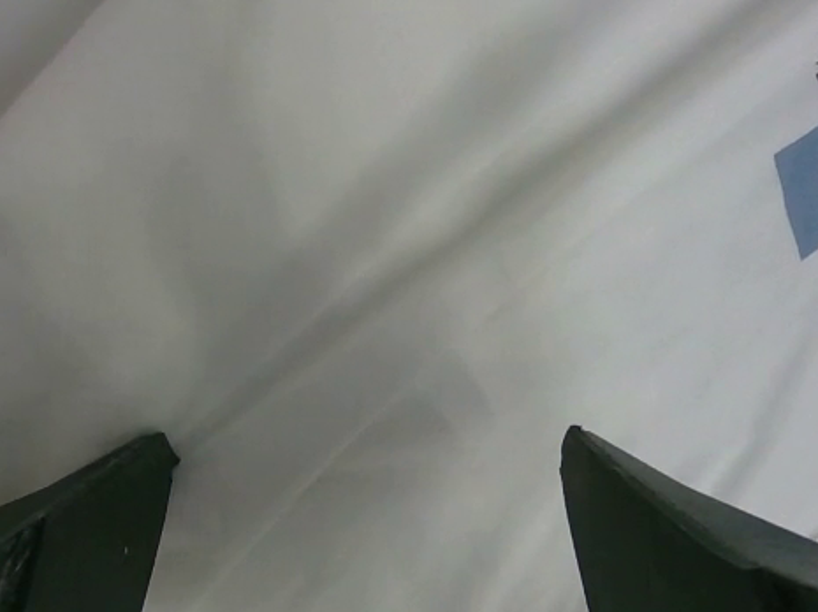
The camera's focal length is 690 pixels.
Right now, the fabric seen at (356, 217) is 2 in from the gripper tips.
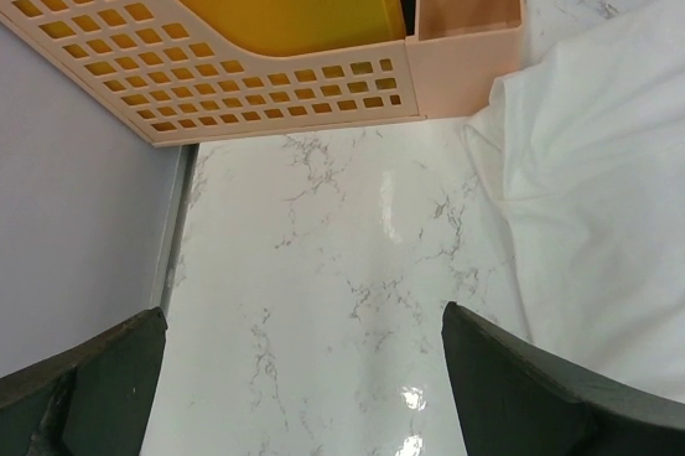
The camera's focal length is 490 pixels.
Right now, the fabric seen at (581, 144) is 11 in from the gripper tips.
